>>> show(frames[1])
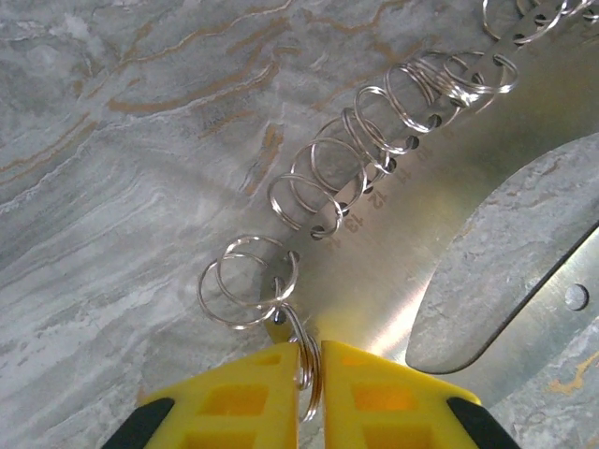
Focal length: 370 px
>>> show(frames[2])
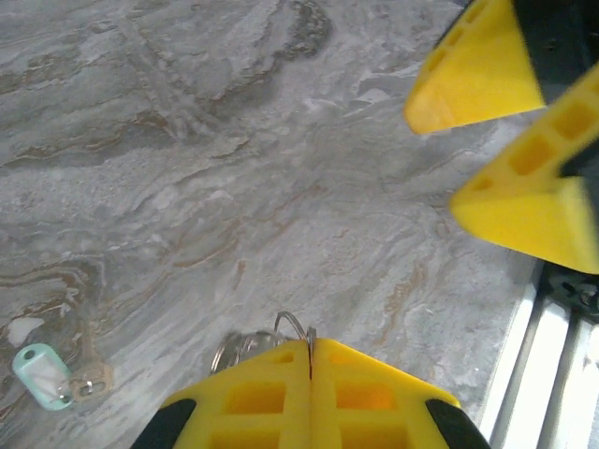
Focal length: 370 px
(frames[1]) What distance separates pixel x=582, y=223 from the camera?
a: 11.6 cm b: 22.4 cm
a
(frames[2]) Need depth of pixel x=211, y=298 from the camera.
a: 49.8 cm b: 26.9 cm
b
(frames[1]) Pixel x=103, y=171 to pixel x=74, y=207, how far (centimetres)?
1.4 cm
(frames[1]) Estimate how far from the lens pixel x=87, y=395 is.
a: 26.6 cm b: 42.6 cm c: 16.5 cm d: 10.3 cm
d
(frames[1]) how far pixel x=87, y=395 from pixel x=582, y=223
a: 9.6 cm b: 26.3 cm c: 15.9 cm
c
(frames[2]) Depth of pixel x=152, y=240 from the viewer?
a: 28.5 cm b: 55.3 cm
a
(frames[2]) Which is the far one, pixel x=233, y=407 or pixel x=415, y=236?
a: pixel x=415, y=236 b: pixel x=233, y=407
a
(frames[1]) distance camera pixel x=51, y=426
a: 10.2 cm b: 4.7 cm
a
